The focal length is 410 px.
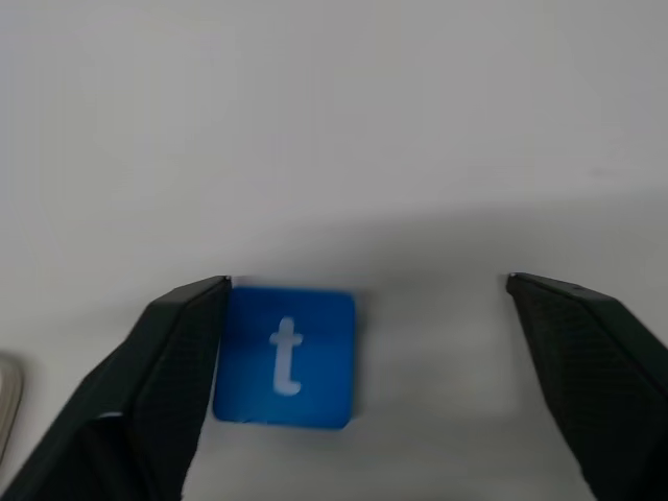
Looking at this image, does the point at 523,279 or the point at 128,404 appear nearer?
the point at 128,404

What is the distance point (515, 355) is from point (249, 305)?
0.232 feet

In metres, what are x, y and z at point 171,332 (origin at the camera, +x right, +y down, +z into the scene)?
(-0.026, 0.014, 0.068)

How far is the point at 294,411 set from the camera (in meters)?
0.096

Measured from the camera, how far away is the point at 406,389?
0.107m

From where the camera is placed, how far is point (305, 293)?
10.6 cm

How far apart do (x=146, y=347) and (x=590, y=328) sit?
0.245ft

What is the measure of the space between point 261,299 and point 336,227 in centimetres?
3.1

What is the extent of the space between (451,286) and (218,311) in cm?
6.4

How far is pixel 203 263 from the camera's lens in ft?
0.383

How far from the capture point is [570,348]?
3.00 inches

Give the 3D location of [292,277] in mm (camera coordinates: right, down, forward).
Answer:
(-10, 8, 116)

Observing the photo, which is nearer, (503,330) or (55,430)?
(55,430)

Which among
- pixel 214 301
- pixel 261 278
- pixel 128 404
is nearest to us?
pixel 128 404

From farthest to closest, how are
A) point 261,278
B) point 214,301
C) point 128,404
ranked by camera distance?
point 261,278
point 214,301
point 128,404

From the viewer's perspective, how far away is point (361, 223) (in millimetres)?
120

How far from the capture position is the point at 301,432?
0.105 meters

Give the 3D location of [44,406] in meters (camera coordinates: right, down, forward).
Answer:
(-0.073, 0.041, 0.105)

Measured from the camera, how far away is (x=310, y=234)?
0.119m

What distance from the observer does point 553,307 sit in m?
0.083

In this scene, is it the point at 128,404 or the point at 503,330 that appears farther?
the point at 503,330

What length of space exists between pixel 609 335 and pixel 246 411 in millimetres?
75

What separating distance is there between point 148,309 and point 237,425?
46mm
